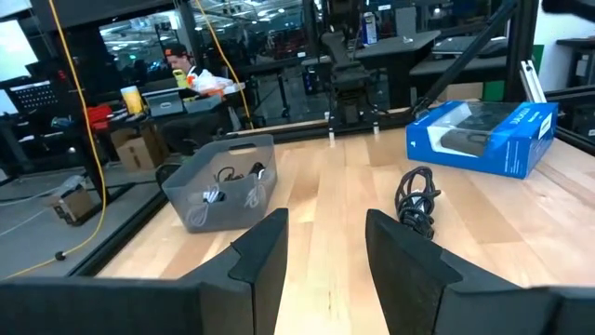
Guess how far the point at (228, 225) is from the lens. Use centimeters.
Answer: 44.2 cm
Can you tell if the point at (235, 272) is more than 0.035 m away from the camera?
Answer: yes
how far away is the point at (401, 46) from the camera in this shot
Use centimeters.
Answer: 115.5 cm
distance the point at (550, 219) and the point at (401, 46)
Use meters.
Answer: 0.973 m
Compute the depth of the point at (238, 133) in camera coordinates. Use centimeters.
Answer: 85.9 cm
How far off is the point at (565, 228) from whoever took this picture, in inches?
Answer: 12.9 in
